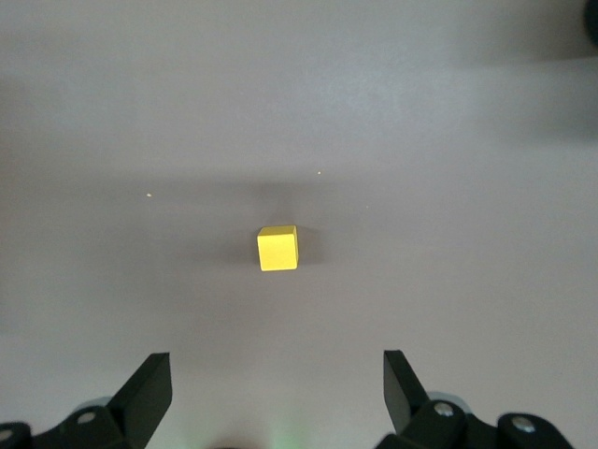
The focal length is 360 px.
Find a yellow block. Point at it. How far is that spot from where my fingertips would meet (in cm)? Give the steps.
Where the fingertips would meet: at (277, 357), depth ≈ 16.4 cm
Yellow block: at (278, 248), depth ≈ 47.8 cm
Forward = object depth - fingertip depth = 47.8 - 16.4 = 31.4 cm
Right of the fingertips ≈ -1.9 cm
Down from the fingertips ≈ -3.0 cm
Straight-line distance = sqrt(forward^2 + right^2 + down^2) = sqrt(31.4^2 + (-1.9)^2 + (-3.0)^2) = 31.6 cm
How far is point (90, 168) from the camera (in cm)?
51.2
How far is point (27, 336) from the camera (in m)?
0.588
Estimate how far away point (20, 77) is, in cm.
48.5
